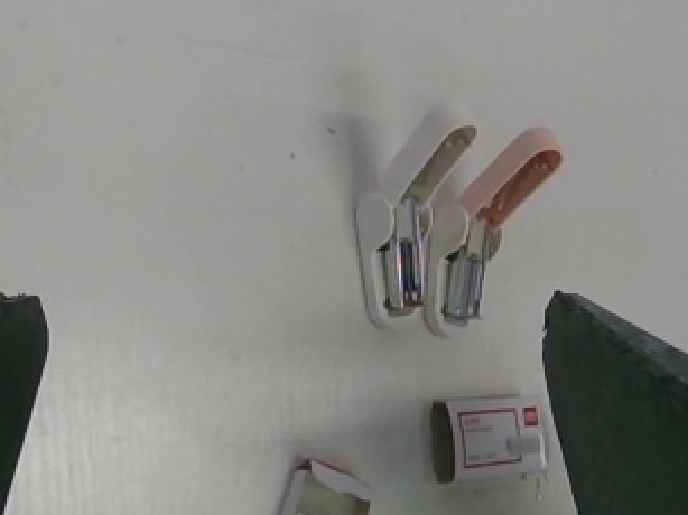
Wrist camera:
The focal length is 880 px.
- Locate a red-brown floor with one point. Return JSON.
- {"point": null}
- From where this photo was taken, how far away is the box sleeve at pixel (489, 437) (millimeters)? Return JSON.
- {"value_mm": 445}
